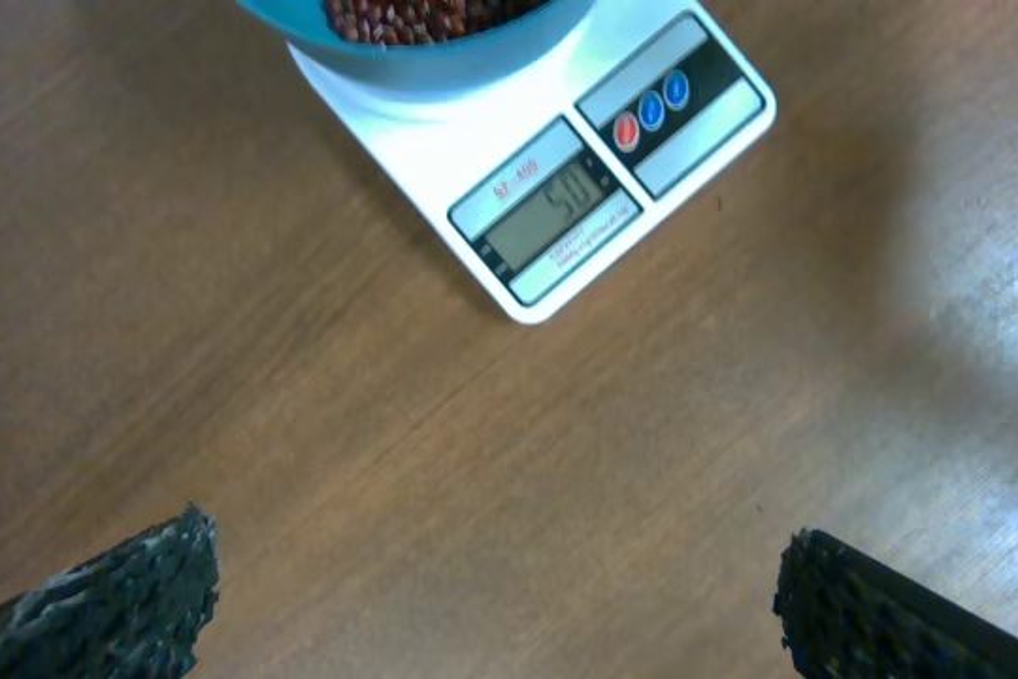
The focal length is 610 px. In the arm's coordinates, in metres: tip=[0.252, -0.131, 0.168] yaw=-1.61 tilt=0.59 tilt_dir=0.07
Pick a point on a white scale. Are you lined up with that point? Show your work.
White scale: pixel (547, 161)
Going straight down, the gripper lands at: (534, 469)
Offset right in the image ≈ 0.006 m
Offset up in the image ≈ 0.132 m
Image right, in the arm's axes = (cos(yaw), sin(yaw)) = (cos(-1.61), sin(-1.61)) = (-0.039, -0.999)
Image up, in the arm's axes = (-sin(yaw), cos(yaw)) = (0.999, -0.039)
Move = offset right × image right + offset up × image up = 0.006 × (-0.039, -0.999) + 0.132 × (0.999, -0.039) = (0.132, -0.011) m
Goal = tip + move = (0.252, -0.131) + (0.132, -0.011) = (0.384, -0.142) m
Length of the move = √(0.132² + (-0.011)²) = 0.132 m
Lined up (within 0.02 m)? 0.132 ≥ 0.02, so no
